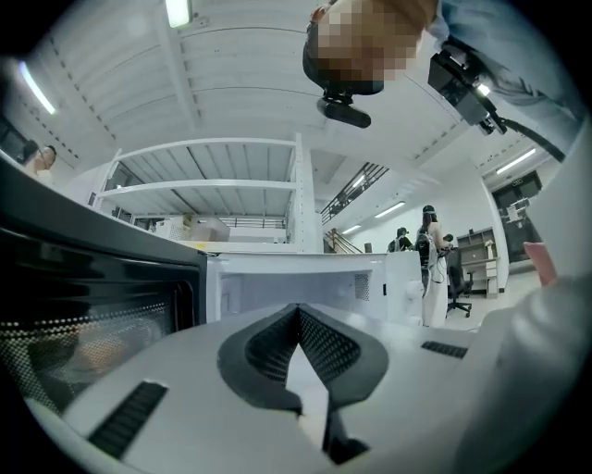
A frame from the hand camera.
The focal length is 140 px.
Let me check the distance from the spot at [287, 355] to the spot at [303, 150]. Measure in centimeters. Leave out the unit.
191.0
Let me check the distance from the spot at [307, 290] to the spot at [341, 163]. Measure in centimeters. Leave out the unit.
371.0
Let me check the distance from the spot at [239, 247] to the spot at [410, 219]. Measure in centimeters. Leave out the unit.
439.3
